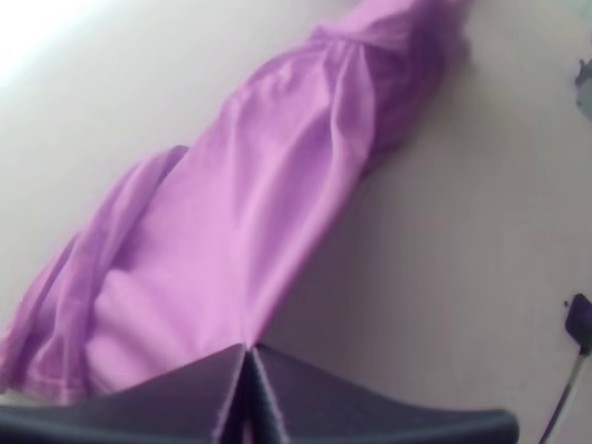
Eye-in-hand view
Q: Given point (63, 318) and point (75, 233), return the one farther from the camera.
A: point (75, 233)
Q: How far back from the lens is point (37, 371)?
A: approximately 0.242m
Q: Which is nearer to the camera, would you say: point (224, 36) or point (14, 302)?
A: point (14, 302)
Q: Please tell me the depth of point (413, 252) as seen from the camera.
A: approximately 0.331m
